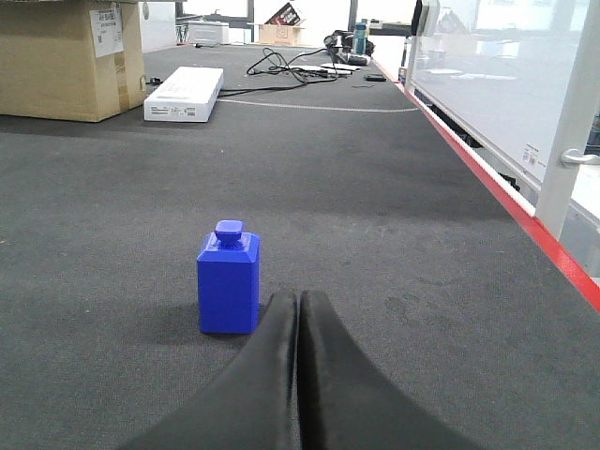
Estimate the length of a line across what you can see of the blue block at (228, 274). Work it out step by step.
Real span ≈ 9.4 cm
Opposite edges: (228, 220), (228, 333)
Span in pixels = 333 - 220 = 113 px
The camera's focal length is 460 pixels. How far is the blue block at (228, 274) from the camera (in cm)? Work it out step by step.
Depth = focal length · real span / span in pixels = 460 · 9.4 / 113 = 38.3 cm
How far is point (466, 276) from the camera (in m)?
0.49
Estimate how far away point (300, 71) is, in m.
1.99
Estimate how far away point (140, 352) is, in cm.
36.2
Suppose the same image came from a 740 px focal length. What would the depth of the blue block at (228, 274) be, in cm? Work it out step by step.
Depth = focal length · real span / span in pixels = 740 · 9.4 / 113 = 61.6 cm
